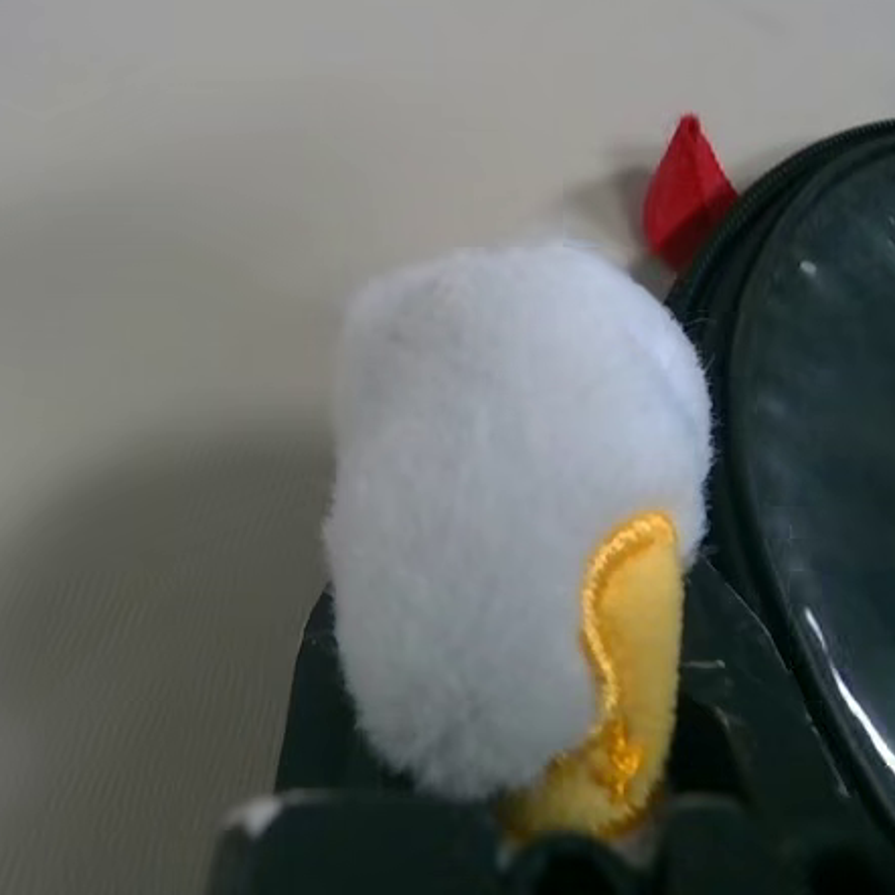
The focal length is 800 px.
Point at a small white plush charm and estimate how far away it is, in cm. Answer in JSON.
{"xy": [517, 521], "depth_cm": 5.6}
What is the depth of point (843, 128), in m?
0.176
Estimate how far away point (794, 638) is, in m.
0.099
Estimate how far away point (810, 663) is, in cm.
9.9
